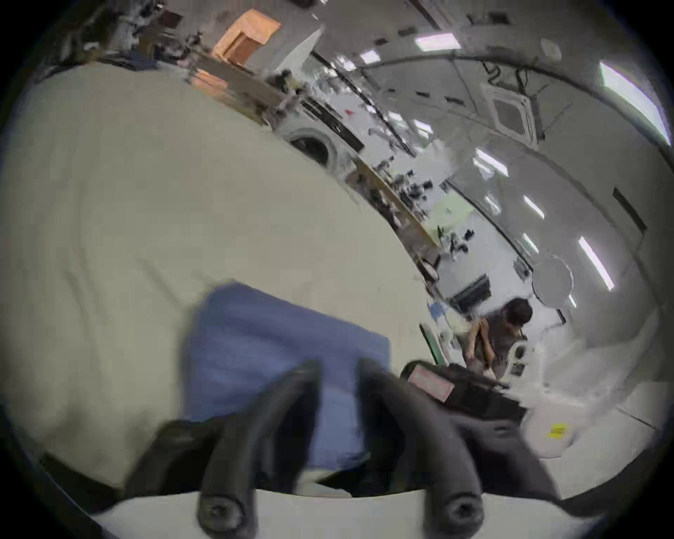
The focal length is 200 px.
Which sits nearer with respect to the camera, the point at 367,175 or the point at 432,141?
the point at 367,175

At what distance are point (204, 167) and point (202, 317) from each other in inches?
11.16

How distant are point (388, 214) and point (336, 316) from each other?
4436 mm

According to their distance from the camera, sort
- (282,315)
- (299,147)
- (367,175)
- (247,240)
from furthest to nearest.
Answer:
1. (367,175)
2. (299,147)
3. (247,240)
4. (282,315)

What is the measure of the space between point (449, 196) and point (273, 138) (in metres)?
5.616

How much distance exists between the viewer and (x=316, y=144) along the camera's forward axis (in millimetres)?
1248

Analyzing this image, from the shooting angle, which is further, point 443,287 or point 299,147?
point 443,287

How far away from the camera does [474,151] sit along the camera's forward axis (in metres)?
5.253

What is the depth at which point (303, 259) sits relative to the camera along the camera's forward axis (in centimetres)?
34.1

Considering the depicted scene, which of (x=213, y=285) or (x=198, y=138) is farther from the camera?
(x=198, y=138)

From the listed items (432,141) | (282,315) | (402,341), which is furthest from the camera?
(432,141)

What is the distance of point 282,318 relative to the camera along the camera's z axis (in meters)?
0.219

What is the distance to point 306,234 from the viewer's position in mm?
402

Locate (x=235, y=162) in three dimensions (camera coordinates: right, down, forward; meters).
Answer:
(-0.225, -0.238, 0.364)

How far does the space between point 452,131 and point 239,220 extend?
7875 mm

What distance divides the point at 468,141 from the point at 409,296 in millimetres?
7663

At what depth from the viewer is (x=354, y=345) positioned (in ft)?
0.926

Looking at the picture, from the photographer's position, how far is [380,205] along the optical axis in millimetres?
4635

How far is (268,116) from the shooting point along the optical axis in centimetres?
119.5

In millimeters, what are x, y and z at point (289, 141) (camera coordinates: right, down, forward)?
(-332, -892, 1177)

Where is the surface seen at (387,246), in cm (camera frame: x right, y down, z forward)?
(22.1, -10.8, 87.1)

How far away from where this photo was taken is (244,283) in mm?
218

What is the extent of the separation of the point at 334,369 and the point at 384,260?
1.714 ft
